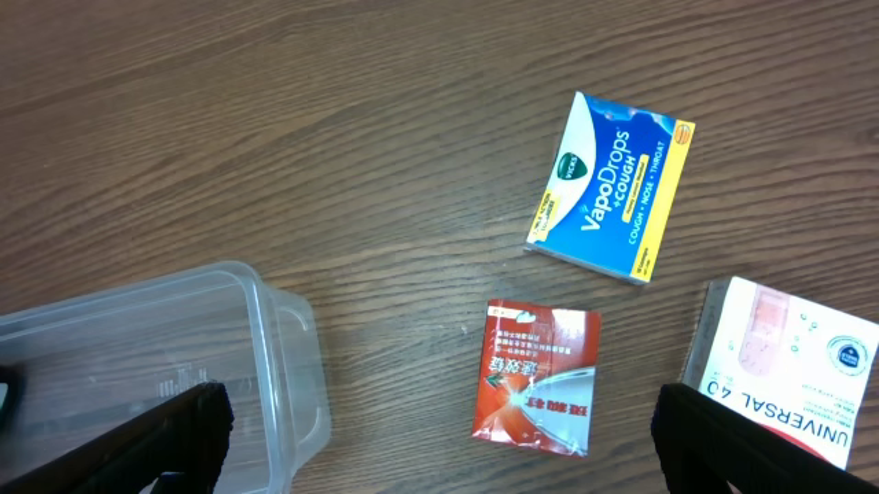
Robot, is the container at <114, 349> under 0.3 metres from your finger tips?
No
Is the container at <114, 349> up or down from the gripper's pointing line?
Down
